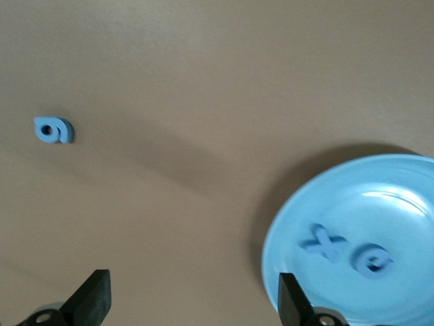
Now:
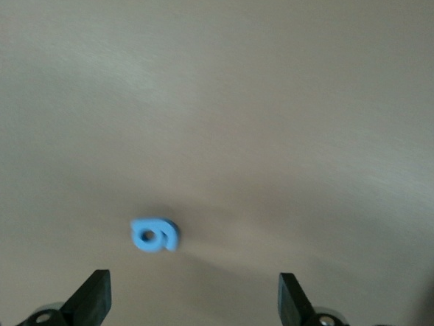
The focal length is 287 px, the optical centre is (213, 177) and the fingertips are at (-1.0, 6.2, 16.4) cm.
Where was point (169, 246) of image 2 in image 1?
[62, 140]
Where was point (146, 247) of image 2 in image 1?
[44, 138]
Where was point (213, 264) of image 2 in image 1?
[98, 157]
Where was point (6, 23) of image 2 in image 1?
out of view
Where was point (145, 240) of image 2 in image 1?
[45, 133]
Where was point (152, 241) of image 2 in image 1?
[50, 135]
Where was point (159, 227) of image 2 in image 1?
[56, 125]
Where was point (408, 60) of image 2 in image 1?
out of view
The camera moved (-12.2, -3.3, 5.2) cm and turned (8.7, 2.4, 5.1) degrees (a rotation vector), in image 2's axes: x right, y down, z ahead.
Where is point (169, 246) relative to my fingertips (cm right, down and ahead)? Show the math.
In image 1: (62, 140)
Lens distortion: small
With the camera's turn undone = (62, 140) rotated by (-8.7, -2.4, -5.1) degrees = (46, 198)
Parallax in x = 46 − 169 = -123 px
Pixels from centre = 46 − 213 = -167 px
Depth = (focal length × move right − pixels from centre × move ahead) / parallax = (287 × (-12.2) − (-167) × 5.2) / (-123) = (-3501.4 − (-868.4)) / (-123) = -2633 / (-123) = 21.4 cm
Right of the camera = (x − centre x) × depth / focal length = (169 − 213) × 21.4 / 287 = -3.3 cm
Down from the camera = (y − centre y) × depth / focal length = (246 − 177) × 21.4 / 287 = 5.1 cm
Offset = (right, down, depth) − fingertips = (-3.3, 5.1, 21.4) − (-1.0, 6.2, 16.4) = (-2.3, -1.1, 5.0) cm
Would the fingertips close on that exact spot? no
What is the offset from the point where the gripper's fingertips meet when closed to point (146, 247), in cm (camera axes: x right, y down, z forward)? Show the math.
In image 1: (44, 138)
Lens distortion: small
With the camera's turn undone = (44, 138) rotated by (-8.7, -2.4, -5.1) degrees = (27, 197)
Parallax in x = 27 − 146 = -119 px
Pixels from centre = 27 − 213 = -186 px
Depth = (focal length × move right − pixels from centre × move ahead) / parallax = (287 × (-12.2) − (-186) × 5.2) / (-119) = (-3501.4 − (-967.2)) / (-119) = -2534.2 / (-119) = 21.3 cm
Right of the camera = (x − centre x) × depth / focal length = (146 − 213) × 21.3 / 287 = -5.0 cm
Down from the camera = (y − centre y) × depth / focal length = (247 − 177) × 21.3 / 287 = 5.2 cm
Offset = (right, down, depth) − fingertips = (-5.0, 5.2, 21.3) − (-1.0, 6.2, 16.4) = (-4.0, -1.0, 4.9) cm
Would the fingertips close on that exact spot? no
